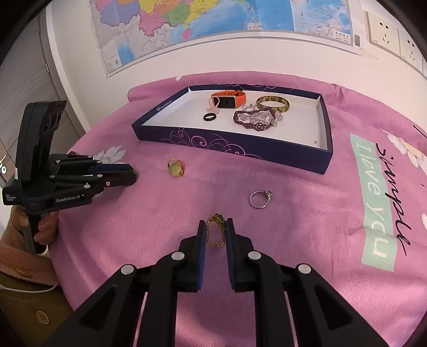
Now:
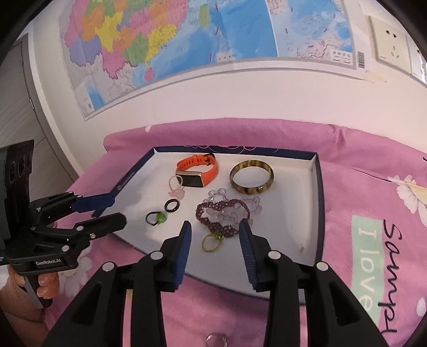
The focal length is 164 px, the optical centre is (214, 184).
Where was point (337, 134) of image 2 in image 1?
[337, 90]
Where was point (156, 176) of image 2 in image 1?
[191, 104]
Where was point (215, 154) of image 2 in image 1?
[243, 90]
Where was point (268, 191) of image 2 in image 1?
[286, 112]
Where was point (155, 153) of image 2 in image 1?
[189, 91]
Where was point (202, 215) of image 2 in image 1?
[238, 119]
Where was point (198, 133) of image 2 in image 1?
[226, 81]
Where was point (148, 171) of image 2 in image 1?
[182, 103]
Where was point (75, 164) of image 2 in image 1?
[87, 126]
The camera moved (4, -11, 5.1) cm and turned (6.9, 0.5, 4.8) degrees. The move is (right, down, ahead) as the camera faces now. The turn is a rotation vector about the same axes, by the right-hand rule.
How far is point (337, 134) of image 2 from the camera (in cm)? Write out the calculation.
Same point in image 1: (337, 90)
Lens distortion: too large to triangulate
Depth by eye ≈ 20.9 cm
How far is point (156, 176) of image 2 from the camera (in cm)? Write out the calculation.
Same point in image 1: (191, 104)
Lens distortion: too large to triangulate
Depth by eye ≈ 28.2 cm
